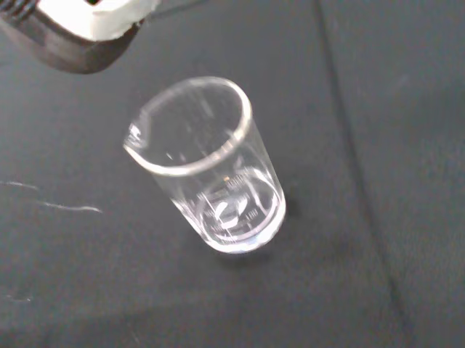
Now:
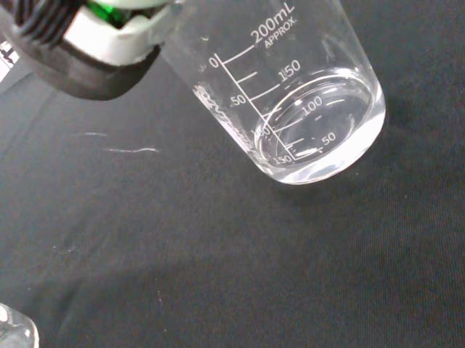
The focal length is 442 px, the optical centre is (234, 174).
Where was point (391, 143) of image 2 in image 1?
[289, 228]
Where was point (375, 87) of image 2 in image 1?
[279, 190]
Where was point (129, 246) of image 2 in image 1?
[94, 295]
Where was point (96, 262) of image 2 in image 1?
[62, 309]
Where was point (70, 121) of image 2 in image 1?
out of view
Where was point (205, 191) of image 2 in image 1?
[157, 252]
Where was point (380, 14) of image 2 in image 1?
[273, 126]
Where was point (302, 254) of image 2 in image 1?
[241, 302]
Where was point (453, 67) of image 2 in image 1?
[321, 179]
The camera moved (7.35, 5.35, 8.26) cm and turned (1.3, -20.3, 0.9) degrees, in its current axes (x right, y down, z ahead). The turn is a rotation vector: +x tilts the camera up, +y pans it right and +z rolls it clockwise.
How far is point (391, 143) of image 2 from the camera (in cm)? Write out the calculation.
In image 1: (289, 228)
Lens distortion: small
Corrected for the turn = (289, 228) rotated by (-1.3, 20.3, -0.9) degrees = (465, 243)
Parallax in y = 243 - 143 = 100 px
Pixels from centre = 243 - 174 = 69 px
Depth = (focal length * move down - pixels from centre * move ahead) / parallax = (442 * 5.35 - 69 * 8.26) / 100 = (2364.7 - 569.94) / 100 = 1794.76 / 100 = 17.9 cm
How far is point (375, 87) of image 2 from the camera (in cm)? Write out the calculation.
In image 1: (279, 190)
Lens distortion: small
Corrected for the turn = (279, 190) rotated by (-1.3, 20.3, -0.9) degrees = (451, 200)
Parallax in y = 200 - 87 = 113 px
Pixels from centre = 200 - 174 = 26 px
Depth = (focal length * move down - pixels from centre * move ahead) / parallax = (442 * 5.35 - 26 * 8.26) / 113 = (2364.7 - 214.76) / 113 = 2149.94 / 113 = 19.0 cm
